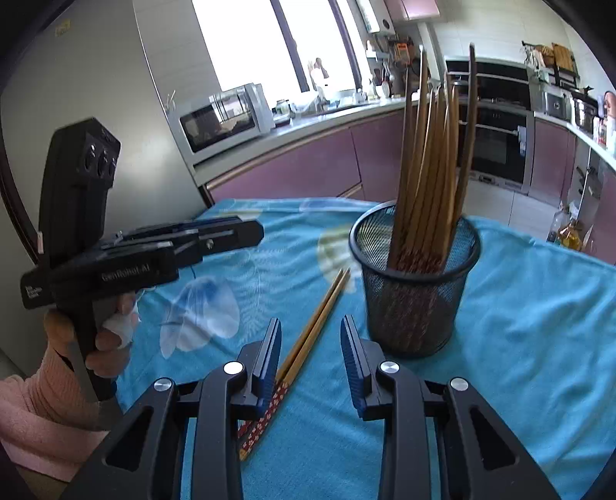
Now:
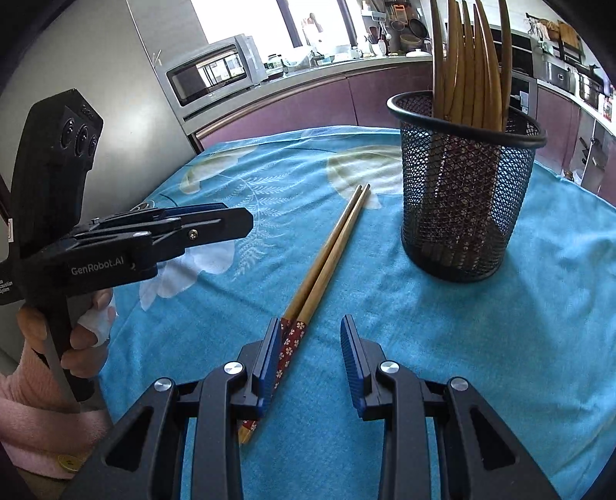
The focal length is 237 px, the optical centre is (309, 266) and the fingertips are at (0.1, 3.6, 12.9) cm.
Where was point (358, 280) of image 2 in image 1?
[330, 353]
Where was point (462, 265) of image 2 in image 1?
[407, 348]
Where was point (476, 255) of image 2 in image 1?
[418, 341]
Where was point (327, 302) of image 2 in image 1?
[306, 368]
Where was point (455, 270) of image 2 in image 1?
[402, 351]
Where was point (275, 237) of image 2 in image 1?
[272, 312]
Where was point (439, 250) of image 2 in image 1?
[389, 337]
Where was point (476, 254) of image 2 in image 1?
[418, 341]
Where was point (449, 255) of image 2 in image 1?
[396, 341]
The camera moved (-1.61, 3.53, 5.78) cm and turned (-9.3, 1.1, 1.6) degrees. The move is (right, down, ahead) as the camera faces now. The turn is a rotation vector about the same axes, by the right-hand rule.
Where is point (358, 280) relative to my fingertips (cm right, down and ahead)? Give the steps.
Same point in image 1: (330, 353)
Lens distortion: small
Corrected for the turn = (330, 353) rotated by (9.3, -1.1, -1.6) degrees = (326, 311)
Shift in x = 326 − 358 = -32 px
Pixels from centre = 326 − 309 = 17 px
Depth = (focal length × move right − pixels from centre × move ahead) ÷ shift = (237 × (-1.61) − 17 × 5.78) ÷ (-32) = (-381.57 − 98.26) ÷ (-32) = -479.83 ÷ (-32) = 15.0 cm
Right of the camera = (x − centre x) × depth ÷ focal length = (358 − 309) × 15.0 ÷ 237 = 3.1 cm
Down from the camera = (y − centre y) × depth ÷ focal length = (280 − 266) × 15.0 ÷ 237 = 0.9 cm
From the fingertips = (right, down, depth) − fingertips = (3.1, 0.9, 15.0) − (0.1, 3.6, 12.9) = (3.0, -2.7, 2.1) cm
Between the fingers? no
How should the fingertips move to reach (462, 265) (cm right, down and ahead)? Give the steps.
Same point in image 1: (407, 348)
Lens distortion: too large to triangulate
Estimated depth ≈ 12.0 cm
Right of the camera ≈ 9.2 cm
Down from the camera ≈ -0.1 cm
From the fingertips = (right, down, depth) − fingertips = (9.2, -0.1, 12.0) − (0.1, 3.6, 12.9) = (9.1, -3.7, -0.9) cm
Between the fingers? no
